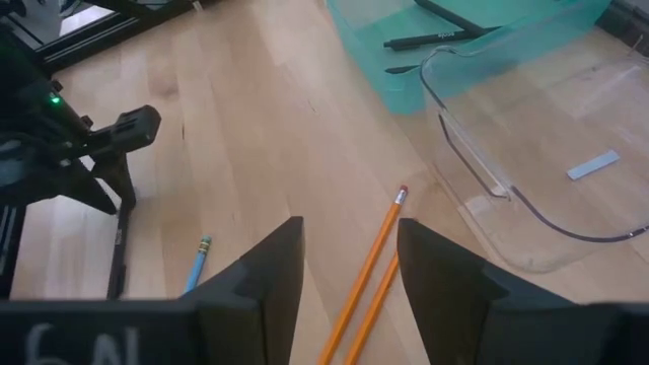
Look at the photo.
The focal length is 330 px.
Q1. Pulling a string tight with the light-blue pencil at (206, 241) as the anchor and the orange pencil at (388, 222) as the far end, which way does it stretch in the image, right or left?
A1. right

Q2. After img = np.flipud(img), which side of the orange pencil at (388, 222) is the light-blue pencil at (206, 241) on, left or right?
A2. left

